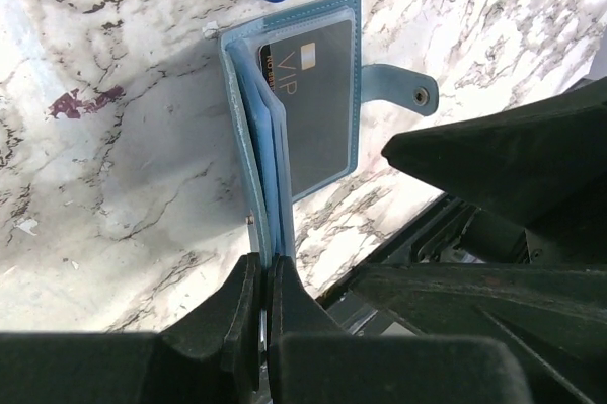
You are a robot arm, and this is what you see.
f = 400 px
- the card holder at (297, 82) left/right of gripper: Right
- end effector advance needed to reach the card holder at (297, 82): 0.09 meters
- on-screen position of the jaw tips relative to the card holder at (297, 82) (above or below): Below
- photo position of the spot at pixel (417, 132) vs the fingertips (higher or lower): Higher
